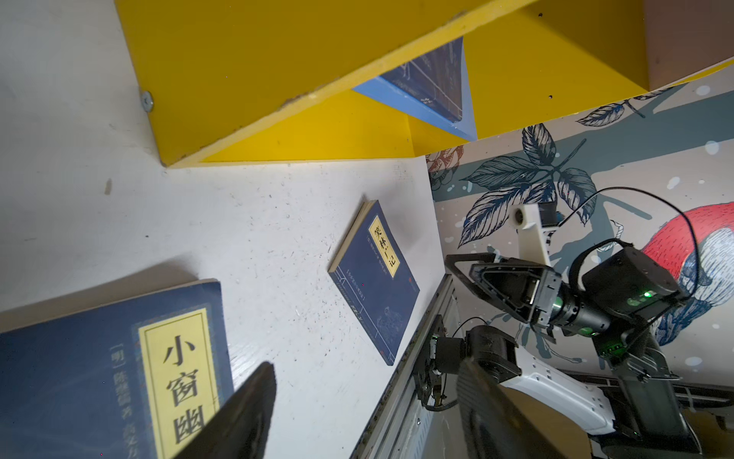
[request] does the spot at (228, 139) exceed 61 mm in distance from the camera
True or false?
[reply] True
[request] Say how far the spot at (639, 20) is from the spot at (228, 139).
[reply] 599 mm
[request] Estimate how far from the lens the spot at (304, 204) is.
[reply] 268 mm
